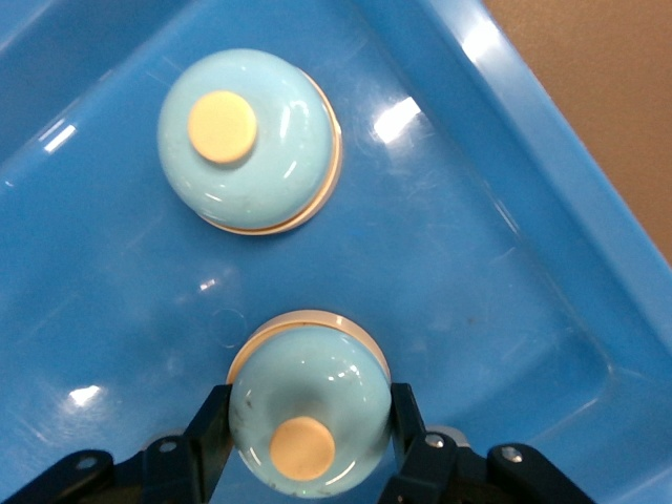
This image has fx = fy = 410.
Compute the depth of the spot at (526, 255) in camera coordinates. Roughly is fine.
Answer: Depth: 16 cm.
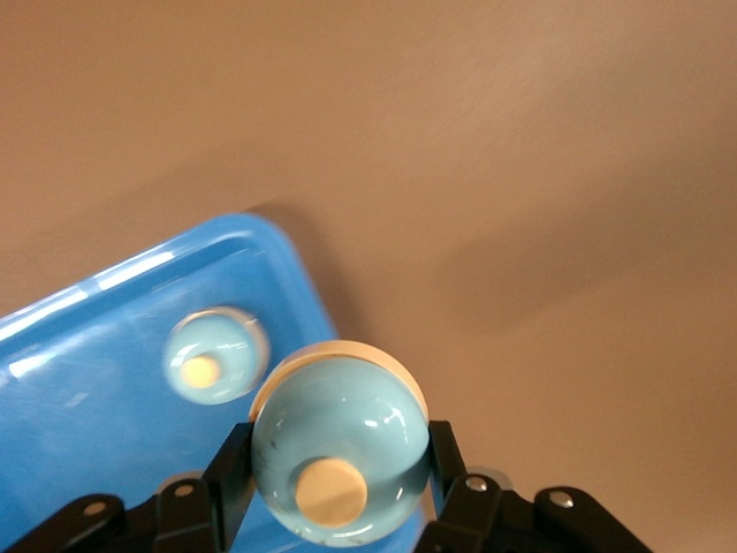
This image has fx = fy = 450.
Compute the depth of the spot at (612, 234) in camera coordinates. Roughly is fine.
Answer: Depth: 30 cm.
